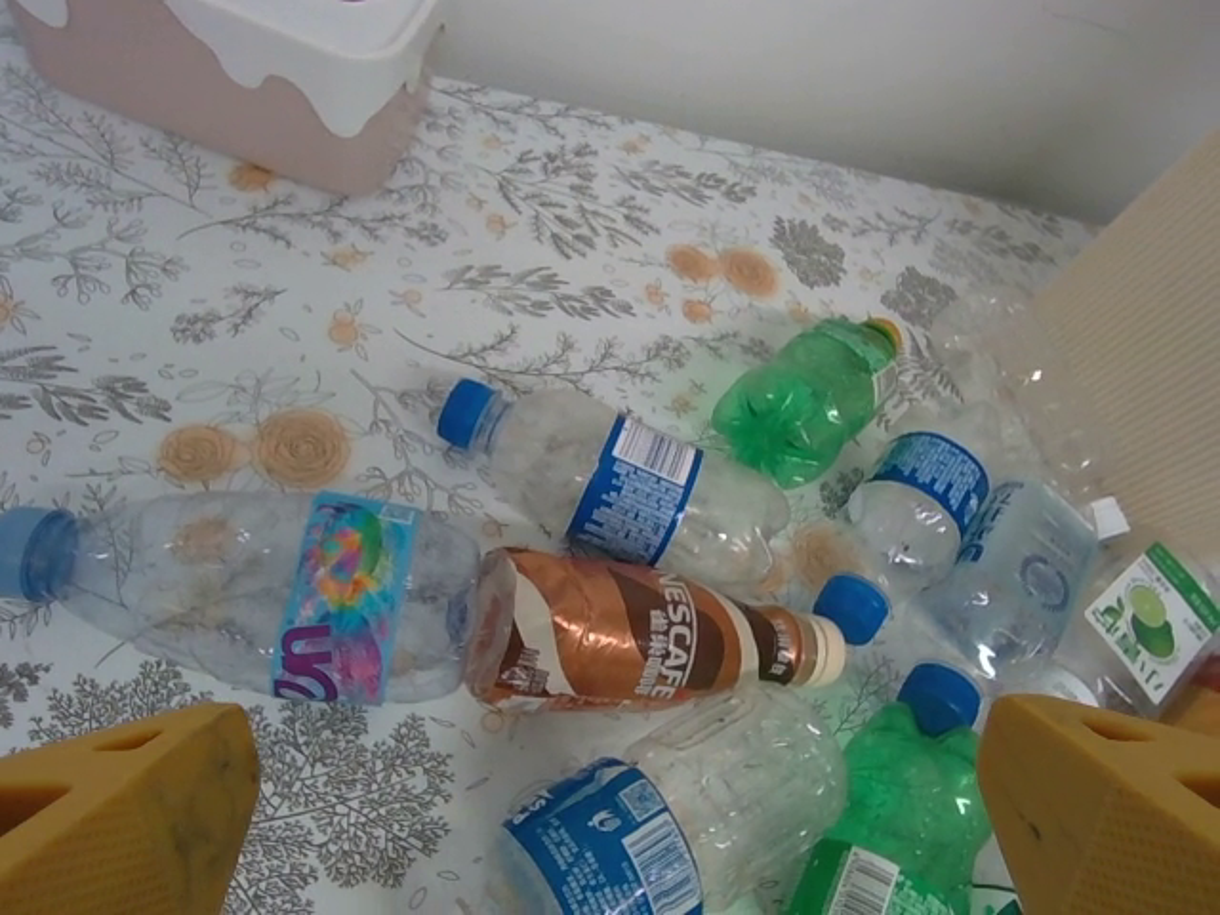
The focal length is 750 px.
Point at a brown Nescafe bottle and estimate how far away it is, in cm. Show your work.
Pixel: (649, 639)
Edges: (650, 704), (668, 577)
Apparent size = sqrt((668 - 650)^2 + (704 - 577)^2) = 128 px
Actual size: about 4.8 cm
Distance from the camera = focal length * actual size / apparent size = 750 * 4.8 / 128 = 28.1 cm
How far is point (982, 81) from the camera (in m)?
0.58
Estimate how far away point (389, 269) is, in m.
0.39
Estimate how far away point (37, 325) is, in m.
0.32
